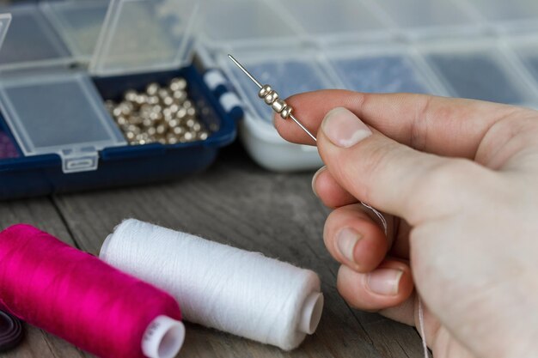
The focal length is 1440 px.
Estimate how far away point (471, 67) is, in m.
0.643
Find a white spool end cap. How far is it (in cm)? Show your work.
Position in the image: (311, 312)
Endpoints: (305, 332), (317, 292)
Apparent span = √((317 − 305)² + (332 − 292)²) = 42 px
Real span ≈ 1.3 cm
Distance = focal length × real span / apparent span = 1440 × 1.3 / 42 = 44.6 cm
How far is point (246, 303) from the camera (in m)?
0.453
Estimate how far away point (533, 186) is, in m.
0.421
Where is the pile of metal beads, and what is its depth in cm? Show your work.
Position in the image: (158, 115)
Endpoints: (108, 110), (203, 124)
Apparent span = √((203 − 108)² + (124 − 110)²) = 96 px
Real span ≈ 3.9 cm
Distance = focal length × real span / apparent span = 1440 × 3.9 / 96 = 58.5 cm
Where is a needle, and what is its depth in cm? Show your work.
Position in the image: (261, 86)
Endpoints: (228, 55), (316, 141)
Apparent span = √((316 − 228)² + (141 − 55)²) = 123 px
Real span ≈ 4.0 cm
Distance = focal length × real span / apparent span = 1440 × 4.0 / 123 = 46.8 cm
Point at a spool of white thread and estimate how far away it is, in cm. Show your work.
Position in the image: (220, 282)
Endpoints: (106, 238), (318, 322)
Apparent span = √((318 − 106)² + (322 − 238)²) = 228 px
Real span ≈ 7.2 cm
Distance = focal length × real span / apparent span = 1440 × 7.2 / 228 = 45.5 cm
